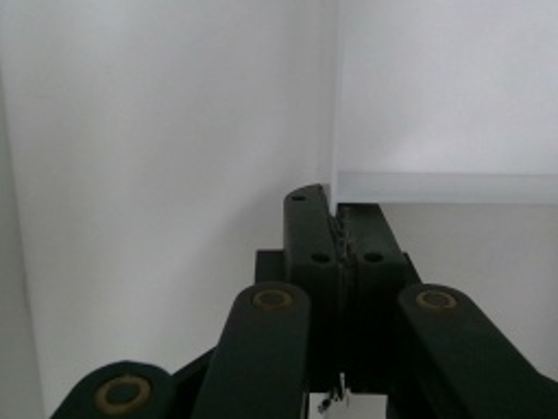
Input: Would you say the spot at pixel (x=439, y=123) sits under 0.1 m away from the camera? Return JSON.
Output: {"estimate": false}
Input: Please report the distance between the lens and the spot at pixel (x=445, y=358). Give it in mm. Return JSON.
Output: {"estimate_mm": 61}
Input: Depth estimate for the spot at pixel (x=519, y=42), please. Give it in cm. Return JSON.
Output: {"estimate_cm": 16.4}
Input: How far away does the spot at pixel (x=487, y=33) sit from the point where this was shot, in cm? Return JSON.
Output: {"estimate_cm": 16.4}
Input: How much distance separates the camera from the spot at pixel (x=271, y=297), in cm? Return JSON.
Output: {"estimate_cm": 7.6}
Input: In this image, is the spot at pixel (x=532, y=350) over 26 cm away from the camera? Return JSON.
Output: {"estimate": false}
